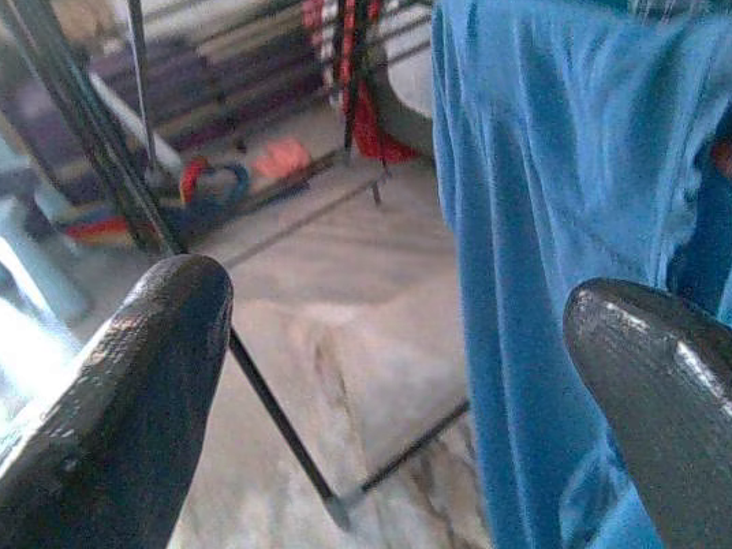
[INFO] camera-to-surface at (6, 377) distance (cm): 112.4
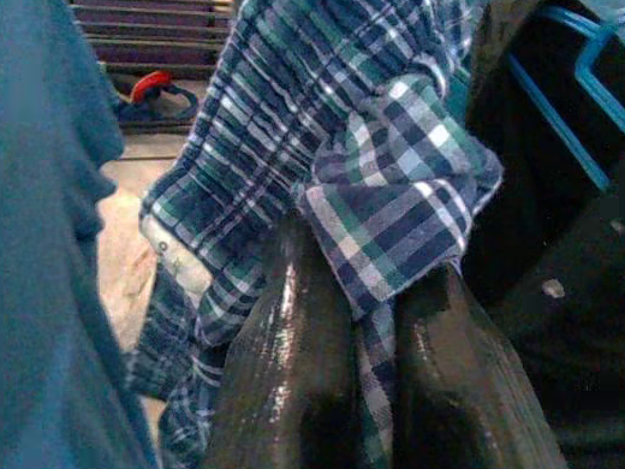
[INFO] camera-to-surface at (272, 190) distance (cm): 10.0
